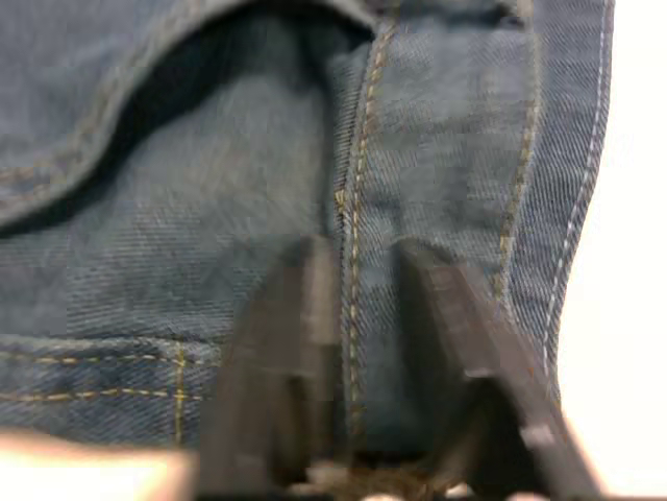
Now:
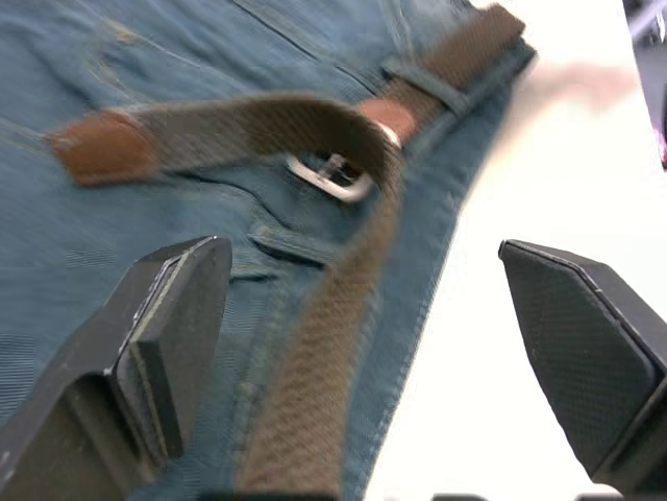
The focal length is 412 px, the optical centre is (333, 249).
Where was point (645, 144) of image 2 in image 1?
out of view
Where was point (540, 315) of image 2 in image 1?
on the gripper
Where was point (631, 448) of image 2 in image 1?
on the gripper
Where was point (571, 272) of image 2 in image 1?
on the gripper
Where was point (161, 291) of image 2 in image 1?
moved
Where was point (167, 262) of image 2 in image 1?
on the gripper
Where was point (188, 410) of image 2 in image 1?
on the gripper
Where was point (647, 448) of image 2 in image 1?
on the gripper
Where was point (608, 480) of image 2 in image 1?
on the gripper
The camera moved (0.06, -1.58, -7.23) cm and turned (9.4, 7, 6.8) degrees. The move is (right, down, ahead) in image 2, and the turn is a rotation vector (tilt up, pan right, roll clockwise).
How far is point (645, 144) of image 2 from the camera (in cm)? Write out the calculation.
In image 1: out of view, so can't triangulate
Depth: about 30.3 cm
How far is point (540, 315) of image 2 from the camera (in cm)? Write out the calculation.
In image 1: it moves with the camera, so can't triangulate
Depth: about 8.3 cm
